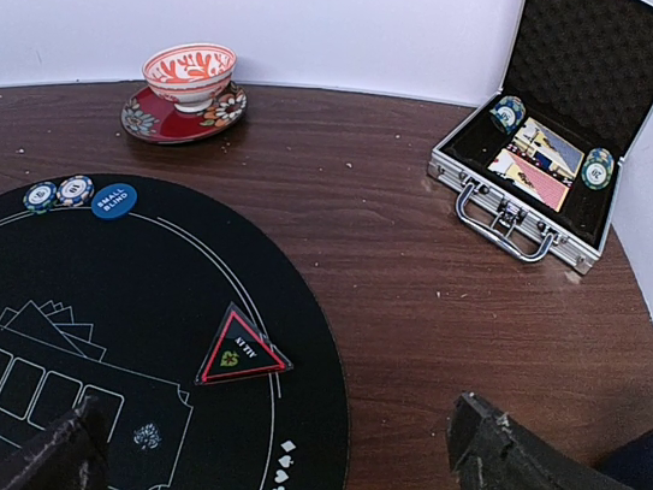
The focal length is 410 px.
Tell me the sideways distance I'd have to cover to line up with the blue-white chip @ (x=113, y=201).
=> Left: 16.3cm.
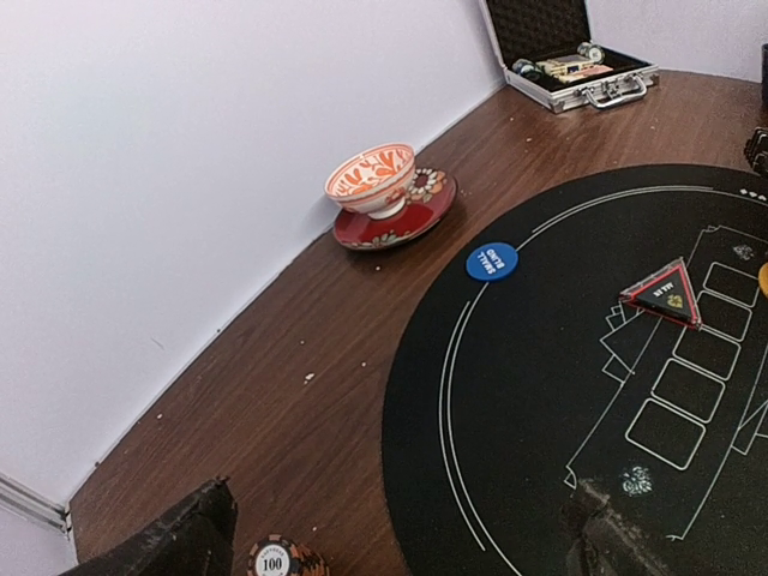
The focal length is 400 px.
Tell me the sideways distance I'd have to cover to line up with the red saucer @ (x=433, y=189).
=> Right: 4.2cm.
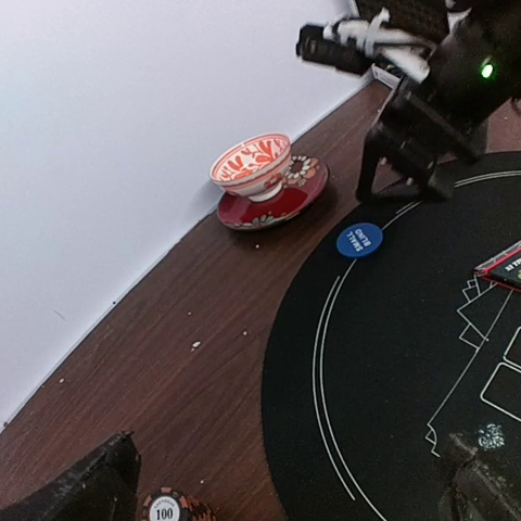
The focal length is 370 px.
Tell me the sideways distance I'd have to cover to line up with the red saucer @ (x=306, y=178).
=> Right: 2.5cm.
